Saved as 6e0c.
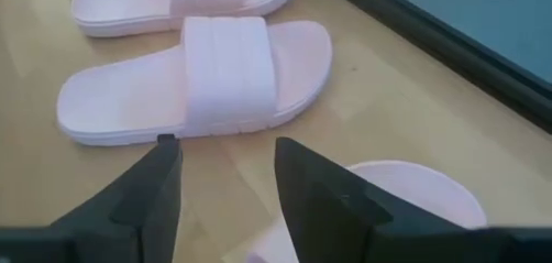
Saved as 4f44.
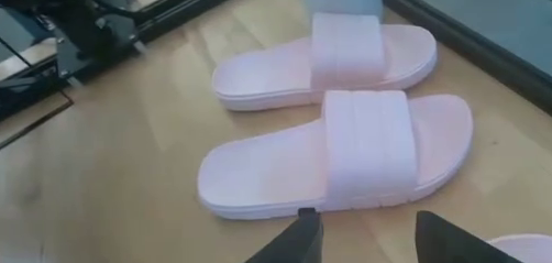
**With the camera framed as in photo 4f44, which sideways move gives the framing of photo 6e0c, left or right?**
Right

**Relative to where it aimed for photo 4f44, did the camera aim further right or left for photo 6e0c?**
Right

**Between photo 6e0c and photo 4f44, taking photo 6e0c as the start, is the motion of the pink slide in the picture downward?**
Yes

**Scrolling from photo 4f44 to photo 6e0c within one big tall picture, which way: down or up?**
Down

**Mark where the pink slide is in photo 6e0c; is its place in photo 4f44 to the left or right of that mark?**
Right

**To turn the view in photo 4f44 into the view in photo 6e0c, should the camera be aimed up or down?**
Down

